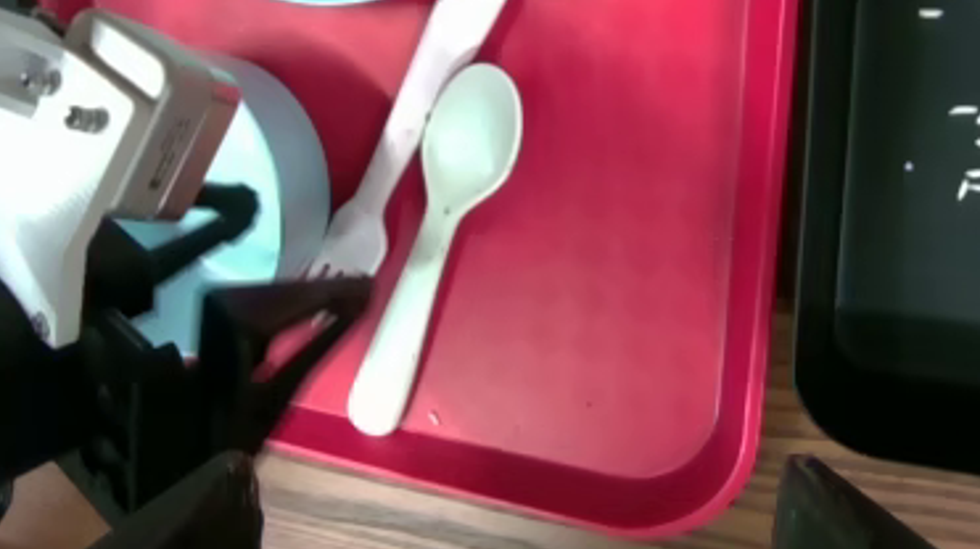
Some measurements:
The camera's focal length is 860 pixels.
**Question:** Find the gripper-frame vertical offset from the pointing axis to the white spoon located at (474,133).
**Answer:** 3.6 cm down

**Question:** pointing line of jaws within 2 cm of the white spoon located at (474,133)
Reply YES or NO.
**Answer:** NO

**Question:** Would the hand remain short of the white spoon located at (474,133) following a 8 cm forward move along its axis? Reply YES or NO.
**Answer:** YES

